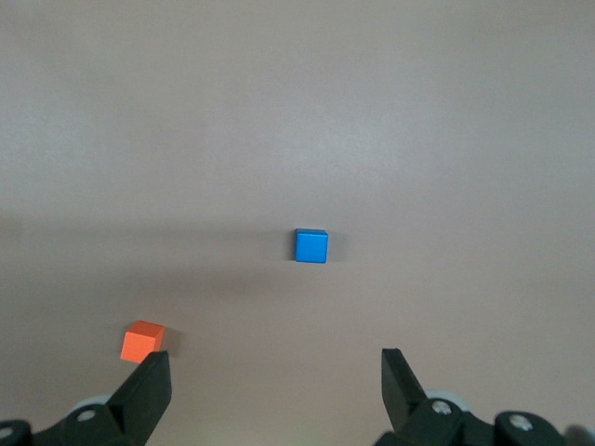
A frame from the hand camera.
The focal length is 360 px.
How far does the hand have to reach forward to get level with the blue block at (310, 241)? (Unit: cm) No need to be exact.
about 42 cm

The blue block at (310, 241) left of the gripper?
no

